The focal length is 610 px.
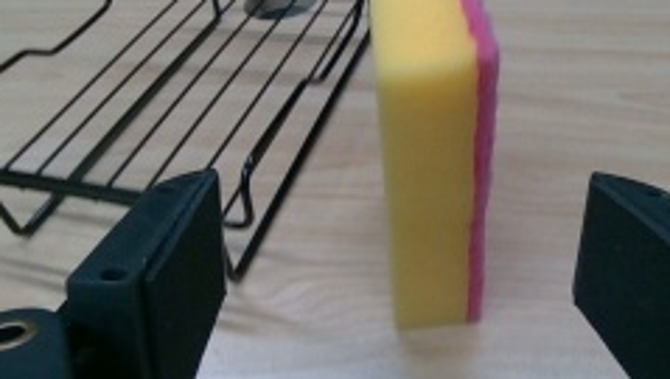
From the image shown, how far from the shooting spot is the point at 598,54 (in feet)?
1.04

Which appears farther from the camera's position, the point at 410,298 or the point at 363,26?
the point at 363,26

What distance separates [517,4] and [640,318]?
0.32 m

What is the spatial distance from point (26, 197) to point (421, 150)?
0.718 ft

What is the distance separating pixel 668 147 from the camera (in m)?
0.26

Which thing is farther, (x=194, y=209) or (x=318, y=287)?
(x=318, y=287)

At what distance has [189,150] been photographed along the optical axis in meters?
0.31

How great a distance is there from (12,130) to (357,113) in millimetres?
191

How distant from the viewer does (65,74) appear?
0.37 meters

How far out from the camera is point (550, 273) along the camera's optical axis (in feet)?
0.73

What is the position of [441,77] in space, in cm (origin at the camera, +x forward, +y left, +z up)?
(14.1, -2.5, 2.6)

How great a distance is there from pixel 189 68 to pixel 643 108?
0.806 feet

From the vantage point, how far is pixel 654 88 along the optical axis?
0.958 feet

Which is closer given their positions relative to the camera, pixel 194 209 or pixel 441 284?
pixel 194 209

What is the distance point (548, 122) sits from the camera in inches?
11.19

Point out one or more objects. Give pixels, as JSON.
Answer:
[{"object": "black wire rack", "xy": [166, 91]}]

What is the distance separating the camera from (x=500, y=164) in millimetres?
268

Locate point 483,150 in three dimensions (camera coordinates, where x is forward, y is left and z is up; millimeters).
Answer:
(155, -38, 10)
